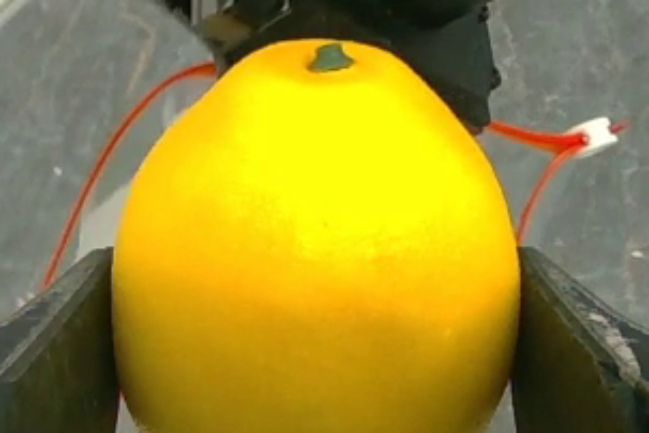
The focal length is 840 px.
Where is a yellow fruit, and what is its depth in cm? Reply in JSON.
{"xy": [315, 258], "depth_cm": 10.7}
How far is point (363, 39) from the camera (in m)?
0.174
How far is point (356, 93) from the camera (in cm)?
11.9
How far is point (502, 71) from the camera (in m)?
0.603
